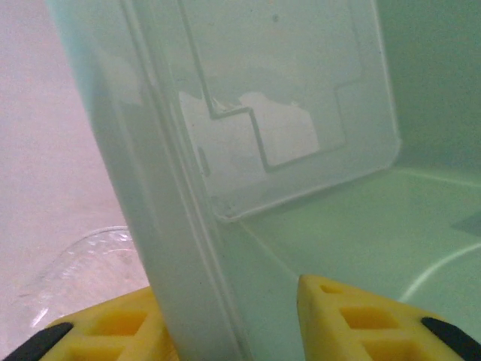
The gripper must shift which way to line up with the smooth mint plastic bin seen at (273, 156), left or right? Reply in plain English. Horizontally, the smooth mint plastic bin seen at (273, 156) is offset from the gripper to the right.
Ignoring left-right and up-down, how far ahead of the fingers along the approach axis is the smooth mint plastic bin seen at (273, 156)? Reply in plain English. The axial distance from the jaws to the smooth mint plastic bin seen at (273, 156) is 16.7 centimeters.
